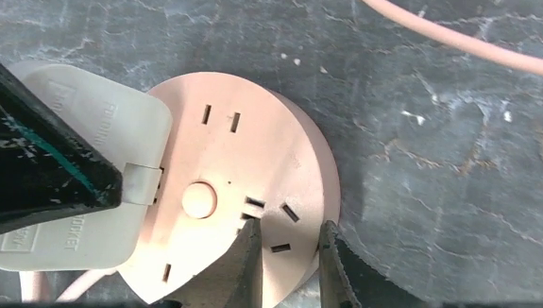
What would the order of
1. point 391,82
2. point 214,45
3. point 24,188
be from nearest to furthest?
point 24,188
point 391,82
point 214,45

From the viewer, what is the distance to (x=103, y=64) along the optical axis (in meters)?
0.238

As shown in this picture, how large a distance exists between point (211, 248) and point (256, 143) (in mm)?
45

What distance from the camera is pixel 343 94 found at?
17.5cm

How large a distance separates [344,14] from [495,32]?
6.1 centimetres

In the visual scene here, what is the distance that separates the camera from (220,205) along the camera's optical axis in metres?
0.157

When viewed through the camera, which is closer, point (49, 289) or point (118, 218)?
point (118, 218)

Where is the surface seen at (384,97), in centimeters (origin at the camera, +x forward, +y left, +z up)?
(16.8, -4.7, 2.3)

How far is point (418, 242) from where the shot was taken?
0.509ft

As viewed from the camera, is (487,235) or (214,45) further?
(214,45)

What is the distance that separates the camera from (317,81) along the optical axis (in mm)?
181

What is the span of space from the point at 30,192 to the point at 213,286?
6.6 cm

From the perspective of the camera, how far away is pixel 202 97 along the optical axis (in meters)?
0.163

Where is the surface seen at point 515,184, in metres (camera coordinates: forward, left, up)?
(0.143, -0.089, -0.011)

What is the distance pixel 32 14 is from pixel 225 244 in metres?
0.210

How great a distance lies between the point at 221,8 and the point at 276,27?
3.3 cm

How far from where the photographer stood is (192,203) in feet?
0.525

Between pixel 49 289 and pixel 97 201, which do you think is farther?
pixel 49 289

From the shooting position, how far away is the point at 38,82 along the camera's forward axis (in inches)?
5.03

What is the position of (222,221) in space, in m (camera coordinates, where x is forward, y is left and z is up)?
(0.157, 0.019, -0.026)

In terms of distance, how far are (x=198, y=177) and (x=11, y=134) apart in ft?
0.214

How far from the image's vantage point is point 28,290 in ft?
0.747

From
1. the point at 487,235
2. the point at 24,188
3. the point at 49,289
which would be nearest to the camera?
the point at 24,188
